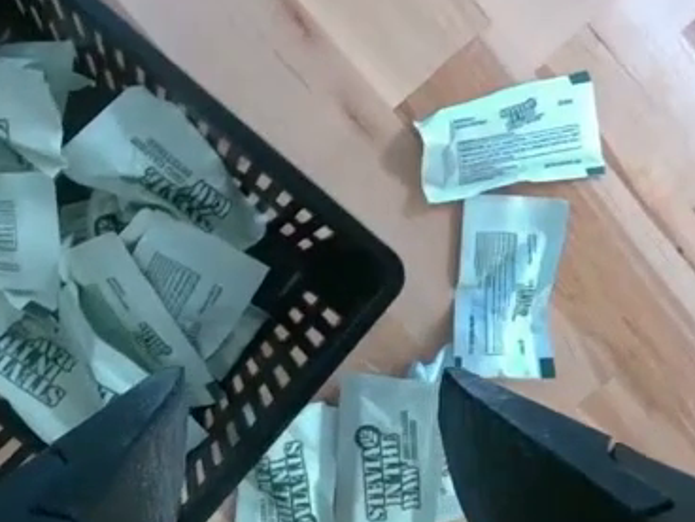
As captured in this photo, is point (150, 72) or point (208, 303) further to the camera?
point (208, 303)

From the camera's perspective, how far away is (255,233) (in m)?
0.183

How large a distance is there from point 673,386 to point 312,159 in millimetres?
148

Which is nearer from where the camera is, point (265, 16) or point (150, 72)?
point (150, 72)

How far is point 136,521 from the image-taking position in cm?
7.3

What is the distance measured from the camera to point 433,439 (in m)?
0.206

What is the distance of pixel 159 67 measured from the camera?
147 millimetres

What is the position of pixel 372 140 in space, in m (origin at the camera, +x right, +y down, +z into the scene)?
(0.007, -0.039, 0.208)

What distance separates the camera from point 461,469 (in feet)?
0.325

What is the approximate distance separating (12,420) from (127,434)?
0.116 m

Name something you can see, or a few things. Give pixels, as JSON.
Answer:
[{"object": "black mesh tray", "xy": [357, 284]}]

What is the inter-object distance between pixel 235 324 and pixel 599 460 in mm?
129

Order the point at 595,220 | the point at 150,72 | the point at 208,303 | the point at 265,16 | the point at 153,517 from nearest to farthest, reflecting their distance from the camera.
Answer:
1. the point at 153,517
2. the point at 150,72
3. the point at 208,303
4. the point at 265,16
5. the point at 595,220

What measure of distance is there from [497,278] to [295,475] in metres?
0.094

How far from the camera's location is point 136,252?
16.9 centimetres

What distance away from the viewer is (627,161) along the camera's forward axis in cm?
22.4

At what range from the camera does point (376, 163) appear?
209 millimetres

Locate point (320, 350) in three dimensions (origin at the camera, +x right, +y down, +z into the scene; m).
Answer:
(-0.007, 0.023, 0.158)
